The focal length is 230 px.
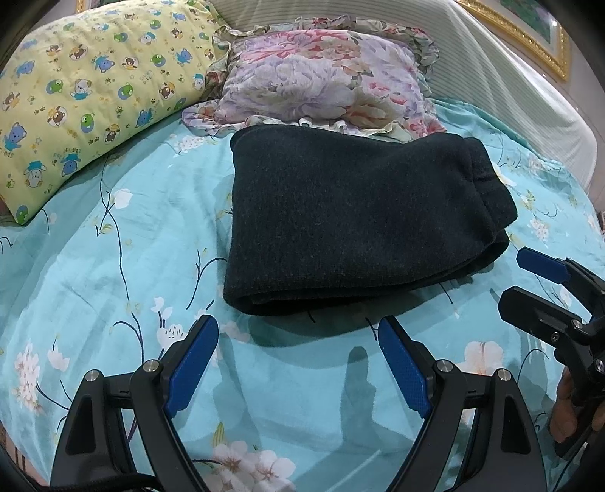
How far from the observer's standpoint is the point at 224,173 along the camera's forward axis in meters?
0.241

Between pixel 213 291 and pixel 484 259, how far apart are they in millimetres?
236

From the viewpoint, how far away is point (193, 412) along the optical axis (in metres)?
0.096

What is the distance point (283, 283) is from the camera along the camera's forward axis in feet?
0.339

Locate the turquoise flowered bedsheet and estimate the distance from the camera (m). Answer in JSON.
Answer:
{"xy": [113, 265], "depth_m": 0.154}

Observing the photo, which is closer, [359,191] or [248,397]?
[248,397]

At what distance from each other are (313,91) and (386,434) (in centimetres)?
42.3

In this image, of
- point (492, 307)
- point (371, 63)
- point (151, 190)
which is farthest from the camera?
point (371, 63)

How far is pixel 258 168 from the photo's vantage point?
0.139m

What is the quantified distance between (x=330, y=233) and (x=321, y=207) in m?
0.018

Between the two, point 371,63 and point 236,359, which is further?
point 371,63

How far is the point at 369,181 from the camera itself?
14.8cm

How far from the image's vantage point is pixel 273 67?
30.5cm

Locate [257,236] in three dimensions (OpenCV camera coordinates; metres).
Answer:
(-0.020, -0.008, 0.114)

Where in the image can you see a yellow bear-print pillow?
[98,90]

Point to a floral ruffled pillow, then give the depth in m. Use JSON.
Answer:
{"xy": [324, 79], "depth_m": 0.303}

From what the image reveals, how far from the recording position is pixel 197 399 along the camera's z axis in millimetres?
101

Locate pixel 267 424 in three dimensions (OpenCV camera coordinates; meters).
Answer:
(-0.017, 0.091, 0.098)

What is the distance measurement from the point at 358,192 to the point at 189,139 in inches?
11.51

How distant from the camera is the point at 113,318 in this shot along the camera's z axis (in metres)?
0.126
